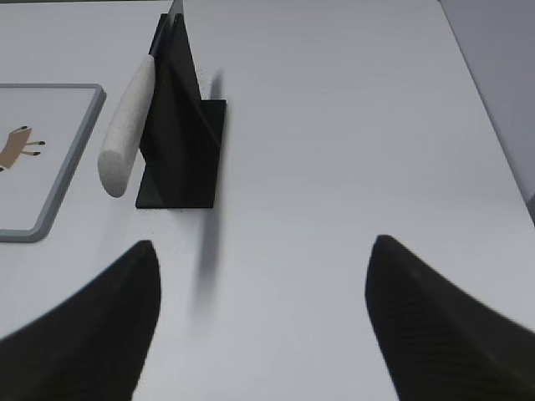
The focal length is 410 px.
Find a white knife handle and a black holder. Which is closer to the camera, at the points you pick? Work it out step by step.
White knife handle: at (123, 137), depth ≈ 26.9 cm
Black holder: at (182, 133), depth ≈ 40.8 cm
Compare the depths: 26.9 < 40.8
Closer: white knife handle
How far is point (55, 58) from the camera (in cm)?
56.0
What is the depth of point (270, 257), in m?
0.37
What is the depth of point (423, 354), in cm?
8.4
